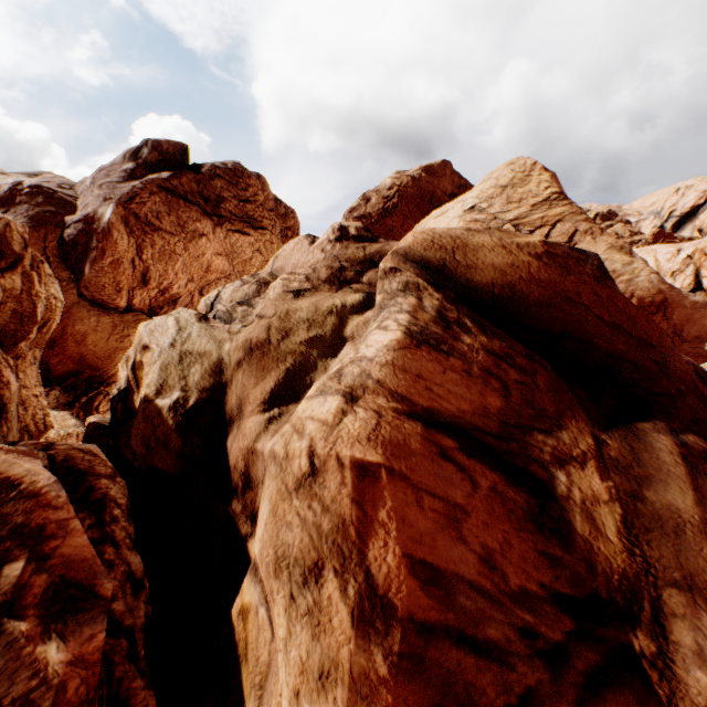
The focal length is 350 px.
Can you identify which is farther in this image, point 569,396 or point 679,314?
point 679,314

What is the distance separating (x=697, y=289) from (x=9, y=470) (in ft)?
213

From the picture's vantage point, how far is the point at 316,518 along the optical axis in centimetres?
370

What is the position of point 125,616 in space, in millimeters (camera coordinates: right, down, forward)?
(-3368, 3890, 5219)

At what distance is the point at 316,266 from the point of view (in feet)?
33.0

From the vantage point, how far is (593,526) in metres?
4.72

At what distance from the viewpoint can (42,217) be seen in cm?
2386

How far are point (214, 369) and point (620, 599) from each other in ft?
26.0

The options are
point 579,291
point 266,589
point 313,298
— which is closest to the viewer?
point 266,589

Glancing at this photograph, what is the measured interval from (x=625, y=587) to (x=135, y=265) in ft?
91.0

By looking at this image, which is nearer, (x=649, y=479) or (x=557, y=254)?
(x=649, y=479)

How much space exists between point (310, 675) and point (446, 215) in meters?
41.3

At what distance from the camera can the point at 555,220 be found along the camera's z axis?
3359cm

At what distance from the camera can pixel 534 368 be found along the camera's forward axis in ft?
19.6

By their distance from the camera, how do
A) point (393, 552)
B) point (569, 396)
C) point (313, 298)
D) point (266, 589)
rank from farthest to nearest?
point (313, 298), point (569, 396), point (266, 589), point (393, 552)

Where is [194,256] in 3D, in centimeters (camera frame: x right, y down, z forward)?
(-1178, -718, 2627)

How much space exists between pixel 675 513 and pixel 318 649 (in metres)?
4.81

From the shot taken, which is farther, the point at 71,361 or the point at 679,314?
the point at 679,314

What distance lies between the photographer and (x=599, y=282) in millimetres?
6836

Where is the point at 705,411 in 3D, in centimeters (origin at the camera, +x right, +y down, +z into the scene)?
(618, 102, 621)

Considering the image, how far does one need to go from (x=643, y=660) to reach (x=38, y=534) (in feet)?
22.1

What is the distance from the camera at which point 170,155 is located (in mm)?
29234

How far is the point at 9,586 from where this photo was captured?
326 cm
